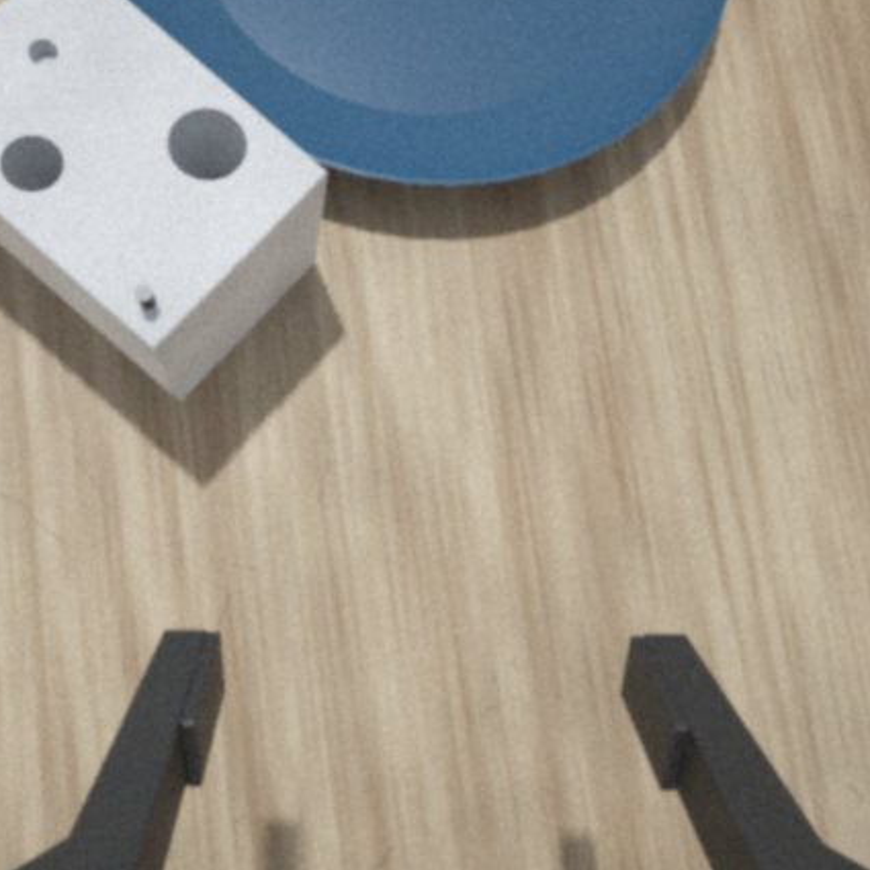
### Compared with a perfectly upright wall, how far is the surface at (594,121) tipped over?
approximately 63°

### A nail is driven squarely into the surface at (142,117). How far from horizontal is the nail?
approximately 90°

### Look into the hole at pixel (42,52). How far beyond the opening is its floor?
approximately 5 mm

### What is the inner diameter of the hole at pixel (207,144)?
approximately 20 mm

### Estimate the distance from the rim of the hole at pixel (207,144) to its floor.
approximately 32 mm

